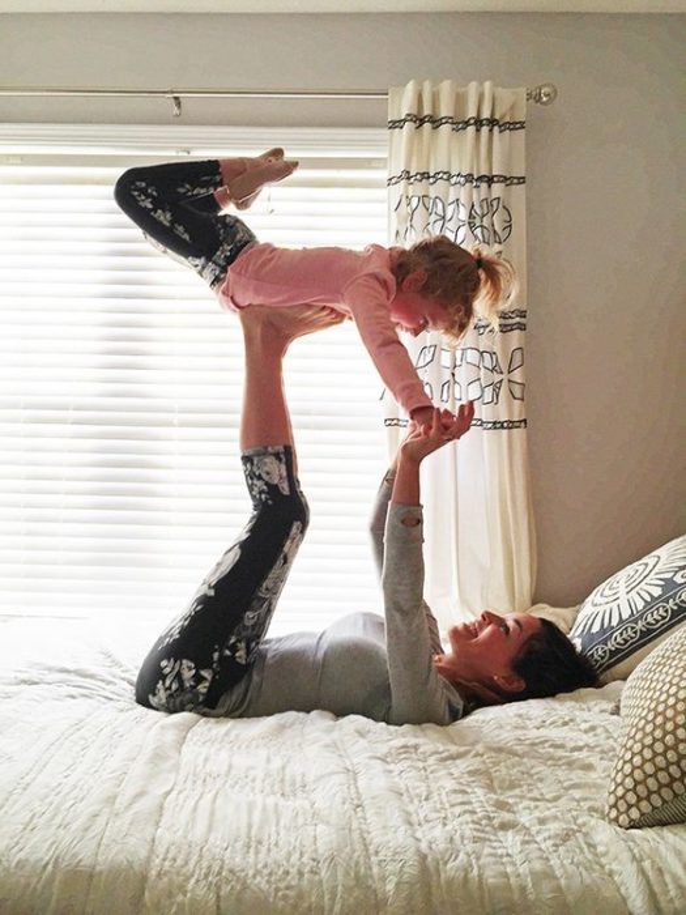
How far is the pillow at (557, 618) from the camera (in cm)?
235.7
